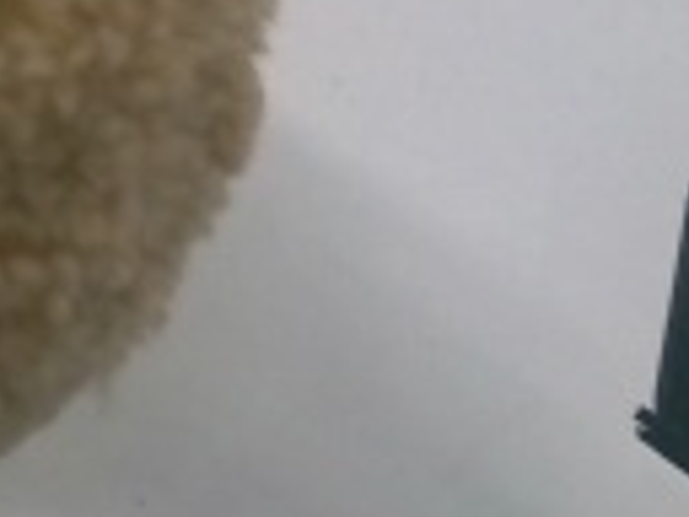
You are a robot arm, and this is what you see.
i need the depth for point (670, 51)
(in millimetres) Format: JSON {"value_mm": 230}
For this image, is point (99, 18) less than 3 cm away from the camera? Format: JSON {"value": false}
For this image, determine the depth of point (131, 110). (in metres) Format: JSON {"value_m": 0.078}
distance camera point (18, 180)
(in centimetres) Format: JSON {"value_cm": 7.8}
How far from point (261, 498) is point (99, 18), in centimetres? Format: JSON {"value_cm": 9.8}
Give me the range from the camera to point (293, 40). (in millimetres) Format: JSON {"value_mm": 203}
